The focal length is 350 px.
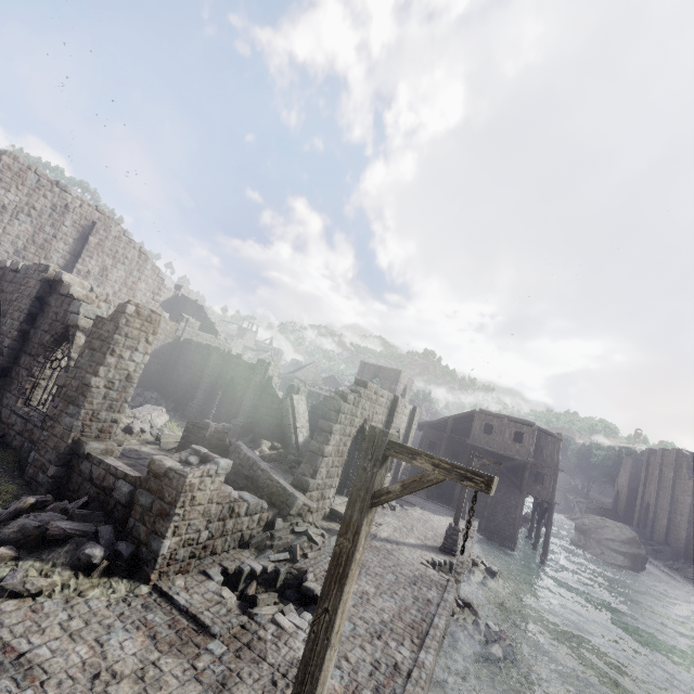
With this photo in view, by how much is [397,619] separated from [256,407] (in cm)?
1790

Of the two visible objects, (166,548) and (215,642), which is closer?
(215,642)

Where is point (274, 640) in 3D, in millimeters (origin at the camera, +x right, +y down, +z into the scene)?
(-1491, 6066, 7176)

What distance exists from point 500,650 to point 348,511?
43.9 ft

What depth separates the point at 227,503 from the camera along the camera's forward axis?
978 cm

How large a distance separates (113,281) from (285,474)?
18525 mm

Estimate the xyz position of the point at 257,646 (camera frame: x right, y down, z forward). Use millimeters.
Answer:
(-1766, 5920, 6852)

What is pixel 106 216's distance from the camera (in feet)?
77.0

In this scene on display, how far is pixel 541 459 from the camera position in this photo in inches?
1169

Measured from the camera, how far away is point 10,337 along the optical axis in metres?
12.6

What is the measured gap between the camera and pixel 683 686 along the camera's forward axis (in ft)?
50.7

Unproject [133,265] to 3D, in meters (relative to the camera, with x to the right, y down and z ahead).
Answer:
(-15.76, -6.06, 25.67)

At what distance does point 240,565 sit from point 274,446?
505 inches

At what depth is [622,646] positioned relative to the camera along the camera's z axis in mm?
17438

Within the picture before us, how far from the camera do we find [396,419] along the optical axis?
21422 millimetres

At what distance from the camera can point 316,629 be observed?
394cm

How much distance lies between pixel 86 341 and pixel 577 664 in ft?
72.3

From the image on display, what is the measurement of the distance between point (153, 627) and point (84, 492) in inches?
188

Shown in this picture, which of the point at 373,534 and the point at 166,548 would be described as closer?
the point at 166,548

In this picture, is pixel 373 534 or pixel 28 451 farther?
pixel 373 534

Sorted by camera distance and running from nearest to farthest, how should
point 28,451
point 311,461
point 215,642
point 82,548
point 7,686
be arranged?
point 7,686 < point 215,642 < point 82,548 < point 28,451 < point 311,461

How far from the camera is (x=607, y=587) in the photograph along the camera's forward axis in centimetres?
2734

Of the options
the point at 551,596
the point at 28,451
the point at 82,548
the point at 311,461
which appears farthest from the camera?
the point at 551,596
